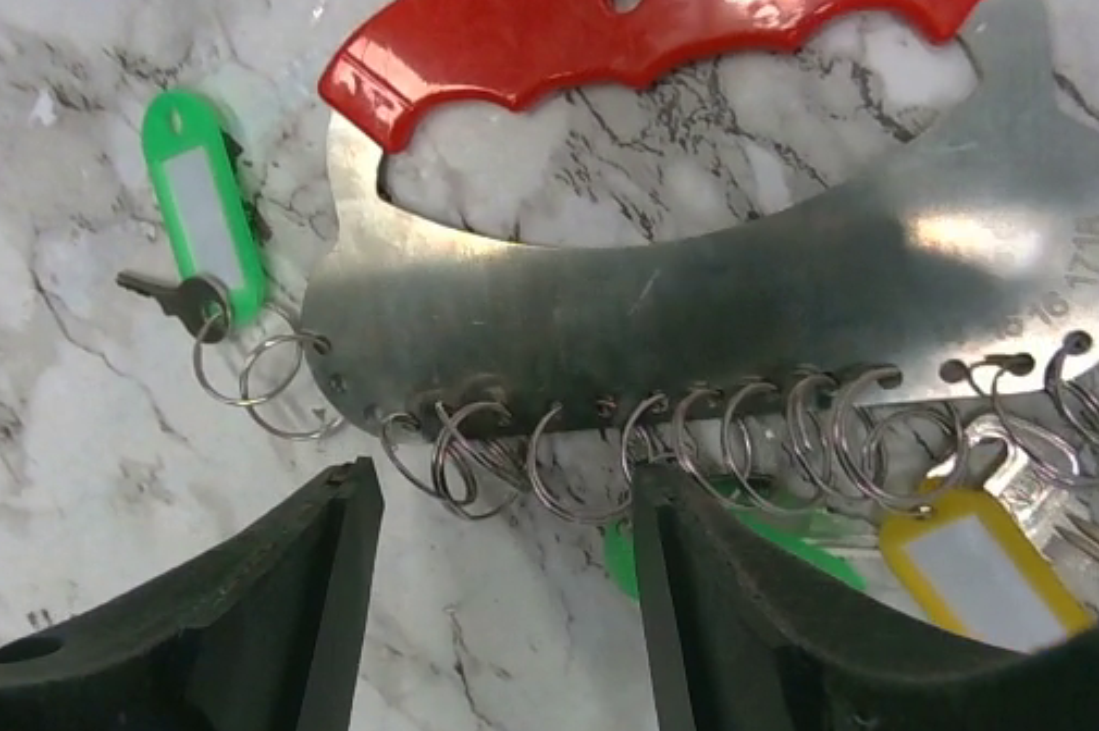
The horizontal direction the yellow-tagged key at pixel (965, 558) must move in the image to reach the green-tagged key at pixel (181, 133) is left.
Vertical direction in the photo, the green-tagged key at pixel (181, 133) to the yellow-tagged key at pixel (965, 558): down.
